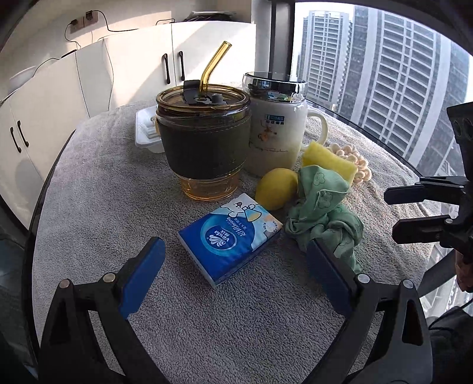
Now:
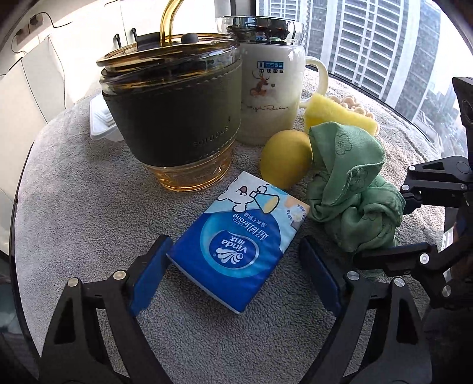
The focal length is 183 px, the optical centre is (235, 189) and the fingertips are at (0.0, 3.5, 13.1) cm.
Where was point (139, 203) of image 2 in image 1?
[164, 201]
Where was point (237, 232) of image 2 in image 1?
[226, 228]
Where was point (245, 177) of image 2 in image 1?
[243, 196]
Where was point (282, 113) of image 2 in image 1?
[282, 155]
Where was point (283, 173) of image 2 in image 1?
[271, 200]
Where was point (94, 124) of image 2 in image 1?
[139, 135]
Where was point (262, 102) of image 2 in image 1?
[266, 145]
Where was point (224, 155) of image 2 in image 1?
[232, 179]
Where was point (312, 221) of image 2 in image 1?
[288, 234]
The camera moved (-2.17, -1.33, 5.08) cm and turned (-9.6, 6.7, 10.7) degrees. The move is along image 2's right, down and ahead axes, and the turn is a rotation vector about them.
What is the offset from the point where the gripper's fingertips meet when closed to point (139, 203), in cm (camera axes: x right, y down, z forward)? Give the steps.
Same point in image 1: (164, 201)
Lens distortion: large, but it mostly cancels out here
Corrected for the turn = (164, 201) rotated by (9.6, -6.7, -10.7) degrees = (139, 186)
Disparity in y = 186 − 203 = -17 px
Pixels from centre = 186 − 189 = -3 px
Depth = (focal length × move down − pixels from centre × move ahead) / disparity = (183 × (-1.33) − (-3) × 5.08) / (-17) = (-243.39 − (-15.24)) / (-17) = -228.15 / (-17) = 13.4 cm
Right of the camera ≈ -7.8 cm
Down from the camera ≈ 1.2 cm
Offset = (right, down, depth) − fingertips = (-7.8, 1.2, 13.4) − (0.0, 3.5, 13.1) = (-7.8, -2.3, 0.3) cm
Between the fingers? no
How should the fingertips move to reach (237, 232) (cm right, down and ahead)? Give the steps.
Same point in image 1: (226, 228)
Lens distortion: small
Corrected for the turn = (226, 228) rotated by (9.6, -6.7, -10.7) degrees = (209, 200)
Disparity in y = 200 − 232 = -32 px
Pixels from centre = 200 − 189 = 11 px
Depth = (focal length × move down − pixels from centre × move ahead) / disparity = (183 × (-1.33) − 11 × 5.08) / (-32) = (-243.39 − 55.88) / (-32) = -299.27 / (-32) = 9.4 cm
Right of the camera = (x − centre x) × depth / focal length = (237 − 235) × 9.4 / 183 = 0.1 cm
Down from the camera = (y − centre y) × depth / focal length = (232 − 189) × 9.4 / 183 = 2.2 cm
Offset = (right, down, depth) − fingertips = (0.1, 2.2, 9.4) − (0.0, 3.5, 13.1) = (0.1, -1.3, -3.7) cm
Between the fingers? no
